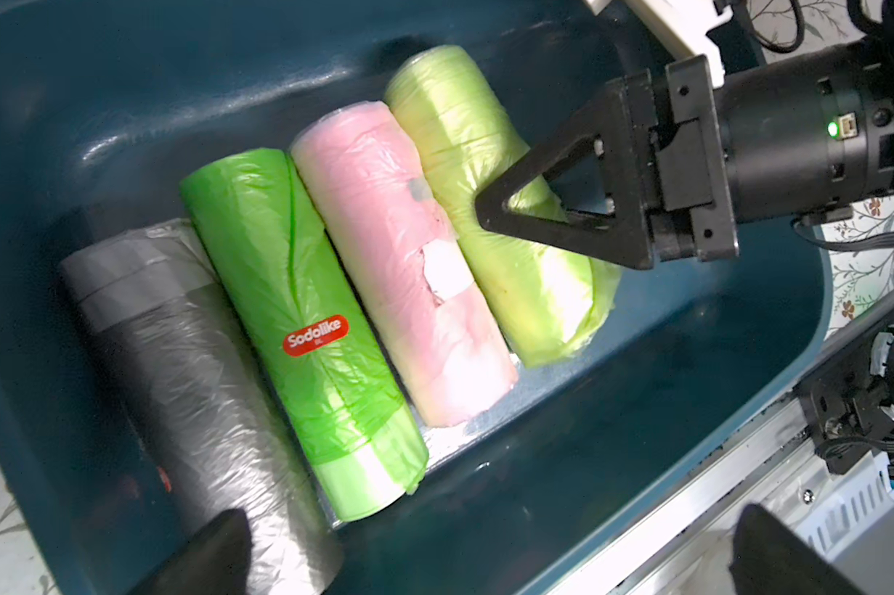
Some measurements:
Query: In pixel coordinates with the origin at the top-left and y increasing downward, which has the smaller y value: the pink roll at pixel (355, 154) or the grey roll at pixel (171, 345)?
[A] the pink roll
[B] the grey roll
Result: A
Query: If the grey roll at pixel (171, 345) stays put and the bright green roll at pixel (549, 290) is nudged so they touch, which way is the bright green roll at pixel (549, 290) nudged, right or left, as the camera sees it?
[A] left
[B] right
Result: A
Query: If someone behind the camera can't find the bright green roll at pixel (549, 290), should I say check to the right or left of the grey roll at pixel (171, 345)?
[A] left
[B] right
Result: B
